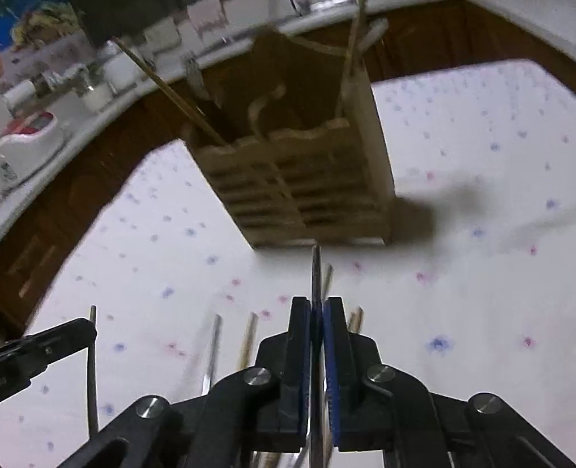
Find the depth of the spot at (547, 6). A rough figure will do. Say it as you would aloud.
Nineteen inches
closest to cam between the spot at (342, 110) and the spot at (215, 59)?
The spot at (342, 110)
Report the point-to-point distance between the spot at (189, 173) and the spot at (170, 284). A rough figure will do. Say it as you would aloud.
Ten inches
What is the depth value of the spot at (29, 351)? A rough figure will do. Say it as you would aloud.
Six inches
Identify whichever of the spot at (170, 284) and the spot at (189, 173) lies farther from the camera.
The spot at (189, 173)
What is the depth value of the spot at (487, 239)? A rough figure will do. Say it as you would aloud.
Ten inches
